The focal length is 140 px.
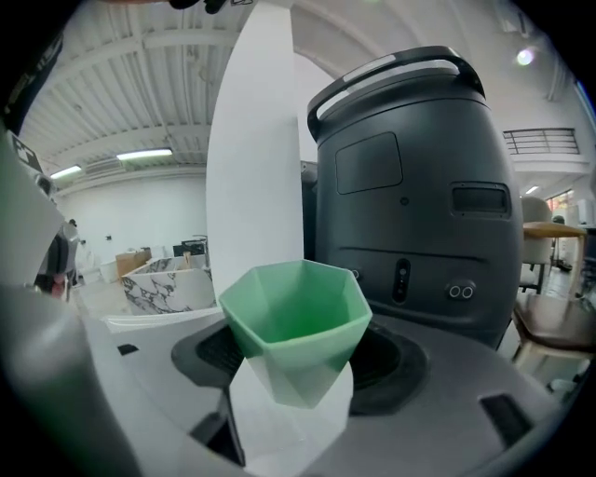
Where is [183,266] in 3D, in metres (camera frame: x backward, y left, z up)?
(-0.735, 0.718, -0.172)

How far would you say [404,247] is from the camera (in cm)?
23.2

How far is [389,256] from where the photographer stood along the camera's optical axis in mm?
254

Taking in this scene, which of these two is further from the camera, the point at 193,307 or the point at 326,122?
the point at 193,307

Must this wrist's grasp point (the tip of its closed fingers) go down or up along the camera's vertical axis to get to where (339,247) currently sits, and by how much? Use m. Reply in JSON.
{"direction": "up", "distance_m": 0.033}

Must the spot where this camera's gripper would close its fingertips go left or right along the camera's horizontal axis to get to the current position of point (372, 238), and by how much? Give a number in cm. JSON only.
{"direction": "right", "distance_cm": 16.5}

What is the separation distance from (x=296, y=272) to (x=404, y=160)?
29.7 centimetres

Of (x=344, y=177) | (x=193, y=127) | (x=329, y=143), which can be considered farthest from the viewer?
(x=193, y=127)

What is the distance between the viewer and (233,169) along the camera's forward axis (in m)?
0.285

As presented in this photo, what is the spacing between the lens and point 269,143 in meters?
0.322

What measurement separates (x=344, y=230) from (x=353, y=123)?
27.6 centimetres

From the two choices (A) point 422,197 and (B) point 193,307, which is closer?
(A) point 422,197

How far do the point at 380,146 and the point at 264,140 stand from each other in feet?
0.908

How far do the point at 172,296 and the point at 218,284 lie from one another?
41.2cm

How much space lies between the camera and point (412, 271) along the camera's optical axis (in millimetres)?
221

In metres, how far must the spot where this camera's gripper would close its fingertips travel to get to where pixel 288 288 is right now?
0.023

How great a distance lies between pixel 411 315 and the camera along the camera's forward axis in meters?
0.217

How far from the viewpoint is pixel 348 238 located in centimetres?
32.9

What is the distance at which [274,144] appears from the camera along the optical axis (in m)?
0.329

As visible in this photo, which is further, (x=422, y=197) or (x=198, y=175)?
(x=198, y=175)

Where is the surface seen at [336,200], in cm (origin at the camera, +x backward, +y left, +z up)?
(-35.0, -9.9, 10.0)

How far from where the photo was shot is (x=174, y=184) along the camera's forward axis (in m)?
2.667

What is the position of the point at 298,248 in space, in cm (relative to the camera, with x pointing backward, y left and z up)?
(-38.4, 0.0, -2.4)

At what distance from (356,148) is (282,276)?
1.127ft

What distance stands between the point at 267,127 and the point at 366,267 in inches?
17.06

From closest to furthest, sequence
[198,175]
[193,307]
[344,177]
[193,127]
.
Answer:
1. [344,177]
2. [193,307]
3. [193,127]
4. [198,175]

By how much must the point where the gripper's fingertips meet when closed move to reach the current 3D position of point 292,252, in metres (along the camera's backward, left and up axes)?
(-0.269, 0.008, 0.017)
